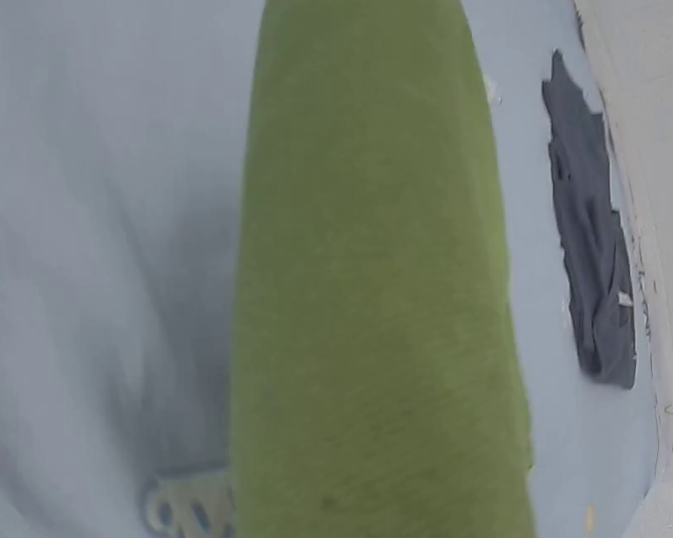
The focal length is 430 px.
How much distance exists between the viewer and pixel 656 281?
0.72 metres

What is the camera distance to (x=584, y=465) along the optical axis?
1.317 ft

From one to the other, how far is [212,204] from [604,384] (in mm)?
512

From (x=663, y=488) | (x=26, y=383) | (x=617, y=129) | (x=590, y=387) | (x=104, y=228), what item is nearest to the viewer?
(x=26, y=383)

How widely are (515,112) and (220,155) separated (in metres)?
0.37

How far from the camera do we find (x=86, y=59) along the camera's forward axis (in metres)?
0.17

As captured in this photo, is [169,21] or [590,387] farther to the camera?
[590,387]

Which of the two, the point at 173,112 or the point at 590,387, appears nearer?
the point at 173,112

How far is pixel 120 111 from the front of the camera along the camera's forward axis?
17.2 cm

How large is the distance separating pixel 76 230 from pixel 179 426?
8.4 centimetres

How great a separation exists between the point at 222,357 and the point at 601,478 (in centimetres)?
49.7

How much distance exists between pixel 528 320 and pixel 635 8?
86.3 centimetres

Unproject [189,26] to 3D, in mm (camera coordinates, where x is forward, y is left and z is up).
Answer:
(203, 72, 121)

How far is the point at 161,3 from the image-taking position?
7.66 inches

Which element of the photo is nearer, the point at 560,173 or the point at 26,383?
the point at 26,383

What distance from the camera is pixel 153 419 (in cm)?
15.2

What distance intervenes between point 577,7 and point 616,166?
38.8cm

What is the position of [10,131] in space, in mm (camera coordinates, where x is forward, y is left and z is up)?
(141, 120, 55)

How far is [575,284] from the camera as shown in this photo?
1.470 feet

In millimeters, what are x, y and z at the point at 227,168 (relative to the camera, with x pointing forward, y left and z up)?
(200, 50, 47)

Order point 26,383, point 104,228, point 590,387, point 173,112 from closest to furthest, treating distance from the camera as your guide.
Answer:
point 26,383, point 104,228, point 173,112, point 590,387

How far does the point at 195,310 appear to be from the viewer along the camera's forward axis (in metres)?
0.17

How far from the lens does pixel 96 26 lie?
0.17 m
